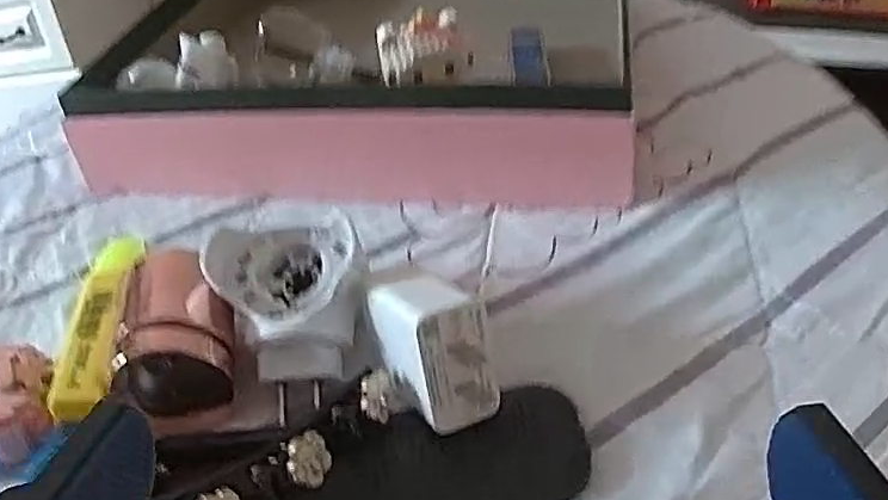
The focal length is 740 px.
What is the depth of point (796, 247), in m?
0.28
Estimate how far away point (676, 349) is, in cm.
24.4
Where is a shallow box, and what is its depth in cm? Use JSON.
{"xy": [486, 135], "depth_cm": 30.2}
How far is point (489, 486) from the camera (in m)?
0.20
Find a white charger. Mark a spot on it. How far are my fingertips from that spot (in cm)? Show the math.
Where the fingertips would meet: at (460, 406), depth ≈ 12.9 cm
White charger: at (433, 340), depth ≈ 20.7 cm
Forward = object depth - fingertip depth = 20.7 - 12.9 = 7.8 cm
Right of the fingertips ≈ -0.7 cm
Down from the fingertips ≈ 0.3 cm
Straight-line distance = sqrt(forward^2 + right^2 + down^2) = sqrt(7.8^2 + (-0.7)^2 + 0.3^2) = 7.8 cm
